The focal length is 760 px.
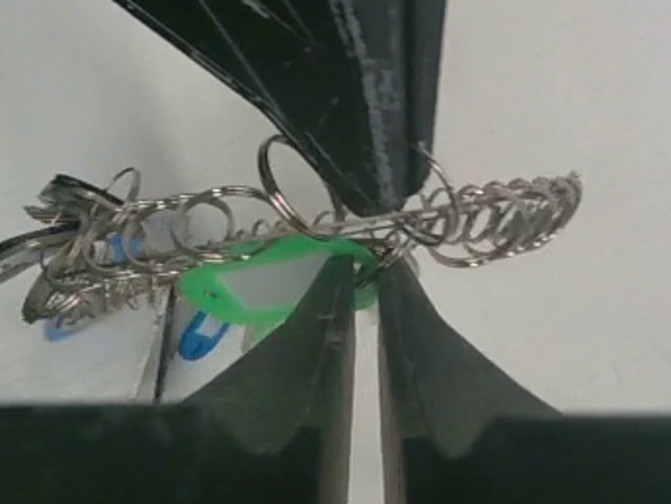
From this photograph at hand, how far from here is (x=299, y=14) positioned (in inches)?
4.44

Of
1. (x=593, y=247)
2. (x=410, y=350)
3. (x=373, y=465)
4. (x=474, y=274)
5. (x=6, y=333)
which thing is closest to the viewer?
(x=410, y=350)

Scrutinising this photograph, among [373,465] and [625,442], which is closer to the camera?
[625,442]

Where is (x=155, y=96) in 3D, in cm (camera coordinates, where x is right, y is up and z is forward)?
(-7.8, 6.7, 32.7)

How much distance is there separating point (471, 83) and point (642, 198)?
116mm

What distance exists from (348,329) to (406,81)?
0.045 meters

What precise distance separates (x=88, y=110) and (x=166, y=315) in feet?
0.299

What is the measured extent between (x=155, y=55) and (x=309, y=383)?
0.276 meters

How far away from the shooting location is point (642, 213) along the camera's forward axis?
1.328ft

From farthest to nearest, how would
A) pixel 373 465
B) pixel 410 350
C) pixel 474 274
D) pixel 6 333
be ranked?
pixel 474 274, pixel 373 465, pixel 6 333, pixel 410 350

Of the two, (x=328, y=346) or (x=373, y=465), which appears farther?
(x=373, y=465)

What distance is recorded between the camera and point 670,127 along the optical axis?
0.424 m

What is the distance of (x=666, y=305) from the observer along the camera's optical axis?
39.8cm

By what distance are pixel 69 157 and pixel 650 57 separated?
0.325 metres

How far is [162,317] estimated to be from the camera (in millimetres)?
310

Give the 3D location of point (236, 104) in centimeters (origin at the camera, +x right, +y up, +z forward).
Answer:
(-4.4, 6.6, 33.9)

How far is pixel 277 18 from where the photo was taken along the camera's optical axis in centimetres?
11.8

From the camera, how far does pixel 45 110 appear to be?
0.311m

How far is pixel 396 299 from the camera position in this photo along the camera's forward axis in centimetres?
11.7

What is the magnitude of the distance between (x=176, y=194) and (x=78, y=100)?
0.056m

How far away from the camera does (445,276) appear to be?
35.7 centimetres

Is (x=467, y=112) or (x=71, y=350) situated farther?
(x=467, y=112)

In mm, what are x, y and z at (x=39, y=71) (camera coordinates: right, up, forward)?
(-122, 75, 313)
